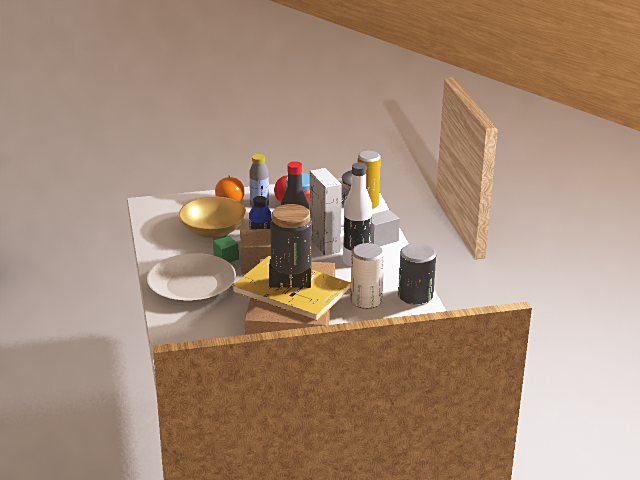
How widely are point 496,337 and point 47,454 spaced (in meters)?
1.644

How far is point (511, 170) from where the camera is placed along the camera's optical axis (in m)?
4.625

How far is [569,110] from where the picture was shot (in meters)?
5.143

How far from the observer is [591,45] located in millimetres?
4982

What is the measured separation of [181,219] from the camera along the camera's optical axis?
257.7 centimetres

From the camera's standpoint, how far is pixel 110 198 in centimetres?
439.4

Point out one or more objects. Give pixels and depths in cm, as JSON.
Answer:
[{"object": "box", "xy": [254, 247], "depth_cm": 243.7}, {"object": "can", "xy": [367, 275], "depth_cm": 230.9}]

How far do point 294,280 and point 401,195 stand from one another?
2.191m

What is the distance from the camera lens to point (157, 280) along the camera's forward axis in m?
2.416

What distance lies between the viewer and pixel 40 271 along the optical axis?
3935mm

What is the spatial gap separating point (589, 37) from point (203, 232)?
2.940m

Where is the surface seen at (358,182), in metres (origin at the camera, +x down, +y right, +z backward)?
(-0.120, 0.081, -2.406)

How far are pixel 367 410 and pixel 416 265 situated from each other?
45.8 centimetres

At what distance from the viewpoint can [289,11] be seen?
20.543 ft

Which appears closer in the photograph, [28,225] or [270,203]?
[270,203]

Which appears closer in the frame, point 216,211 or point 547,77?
point 216,211

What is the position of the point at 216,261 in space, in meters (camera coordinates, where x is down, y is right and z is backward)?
(0.046, -0.223, -2.472)

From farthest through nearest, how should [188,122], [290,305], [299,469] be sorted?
[188,122] → [290,305] → [299,469]
